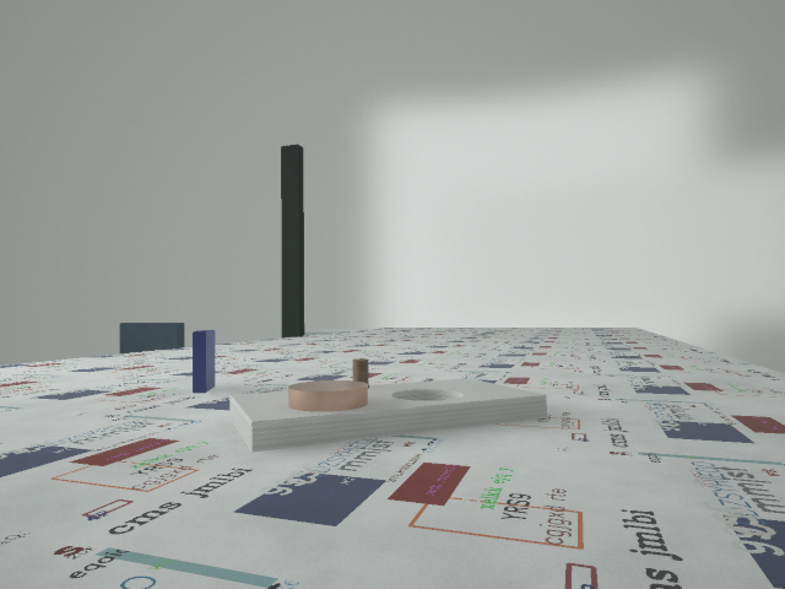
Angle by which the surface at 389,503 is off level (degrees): 0 degrees
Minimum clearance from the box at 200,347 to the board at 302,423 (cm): 11.7 cm
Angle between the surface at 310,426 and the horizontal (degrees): 90 degrees
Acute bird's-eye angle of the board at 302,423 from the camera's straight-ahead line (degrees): 66 degrees
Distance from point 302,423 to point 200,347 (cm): 21.4 cm
